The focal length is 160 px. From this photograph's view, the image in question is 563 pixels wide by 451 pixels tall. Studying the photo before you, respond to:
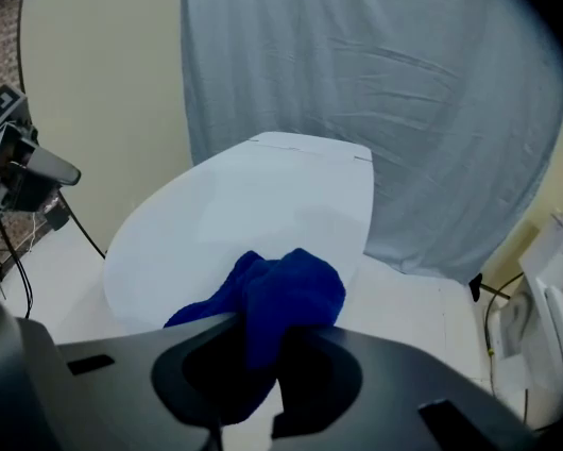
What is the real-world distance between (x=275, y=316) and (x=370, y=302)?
747 millimetres

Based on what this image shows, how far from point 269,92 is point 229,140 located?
356 millimetres

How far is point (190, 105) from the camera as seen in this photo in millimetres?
789

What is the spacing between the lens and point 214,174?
1.039 ft

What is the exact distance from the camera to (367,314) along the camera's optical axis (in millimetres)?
604

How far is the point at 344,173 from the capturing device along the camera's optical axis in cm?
34.0

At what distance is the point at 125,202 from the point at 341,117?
1.096m

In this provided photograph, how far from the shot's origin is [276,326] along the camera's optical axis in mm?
83

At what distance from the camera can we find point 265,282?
9.7 centimetres

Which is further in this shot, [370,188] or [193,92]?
[193,92]

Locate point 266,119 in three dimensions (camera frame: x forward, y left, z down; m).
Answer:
(0.686, 0.062, -0.501)

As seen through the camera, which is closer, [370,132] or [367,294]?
[370,132]

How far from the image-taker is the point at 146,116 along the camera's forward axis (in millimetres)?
583

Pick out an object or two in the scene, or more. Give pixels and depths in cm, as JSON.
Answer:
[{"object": "grey curtain", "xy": [364, 102], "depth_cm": 49.1}]

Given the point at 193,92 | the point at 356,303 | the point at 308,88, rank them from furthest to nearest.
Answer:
1. the point at 193,92
2. the point at 356,303
3. the point at 308,88

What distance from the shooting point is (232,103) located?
704 millimetres

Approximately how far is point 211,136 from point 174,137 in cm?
23.6

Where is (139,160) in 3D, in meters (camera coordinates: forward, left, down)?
(0.635, 0.743, -0.366)
